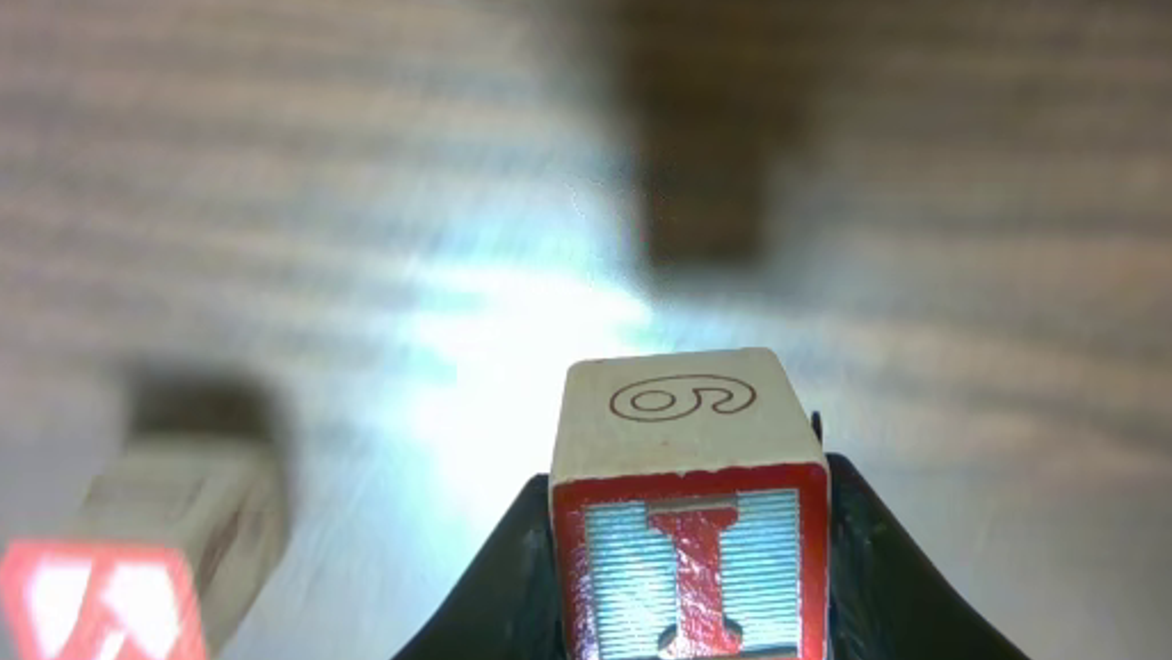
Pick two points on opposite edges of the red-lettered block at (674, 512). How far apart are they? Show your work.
Real size ≈ 3.0 cm
Endpoints: (551, 512), (828, 512)
Size in the image = 828 - 551 = 277 px
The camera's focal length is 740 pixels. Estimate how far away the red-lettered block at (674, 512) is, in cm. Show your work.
Distance from the camera = focal length × real size / size in the image = 740 × 3.0 / 277 = 8.0 cm
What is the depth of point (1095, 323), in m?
0.137
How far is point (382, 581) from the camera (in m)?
0.161
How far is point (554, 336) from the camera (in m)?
0.139
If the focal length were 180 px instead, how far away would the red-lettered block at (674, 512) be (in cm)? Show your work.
Distance from the camera = focal length × real size / size in the image = 180 × 3.0 / 277 = 1.9 cm
